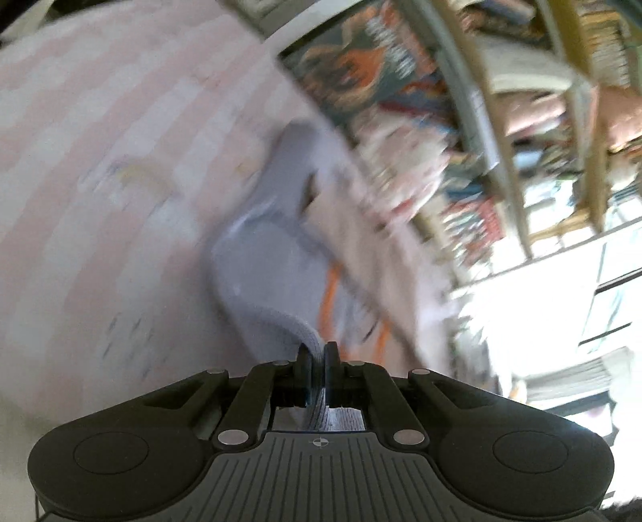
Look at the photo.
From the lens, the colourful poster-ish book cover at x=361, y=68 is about 42 cm away.
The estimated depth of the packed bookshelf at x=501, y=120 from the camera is 49 cm.
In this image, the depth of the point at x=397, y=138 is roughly 53 cm.
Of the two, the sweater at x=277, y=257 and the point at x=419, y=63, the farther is the point at x=419, y=63.
